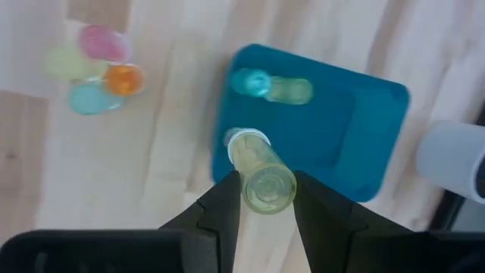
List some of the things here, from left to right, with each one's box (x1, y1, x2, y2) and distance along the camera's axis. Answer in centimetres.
1. teal bottle cap: [69, 82, 125, 115], 17.4 cm
2. blue tray: [212, 45, 409, 202], 31.5 cm

